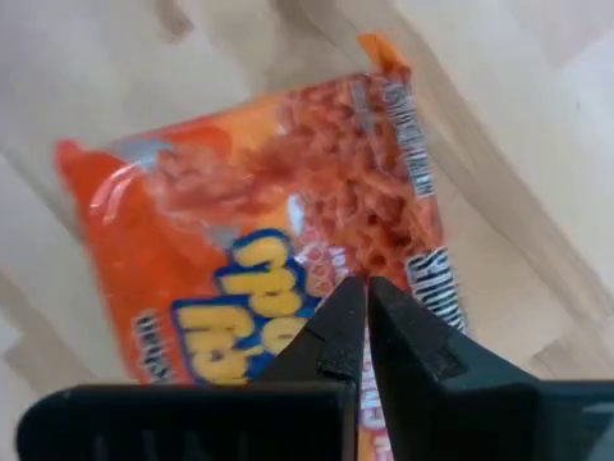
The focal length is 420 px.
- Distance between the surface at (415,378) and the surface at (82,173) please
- 11.6 cm
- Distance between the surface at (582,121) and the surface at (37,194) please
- 20.7 cm
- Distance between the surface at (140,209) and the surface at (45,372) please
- 9.9 cm
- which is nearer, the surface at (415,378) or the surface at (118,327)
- the surface at (415,378)
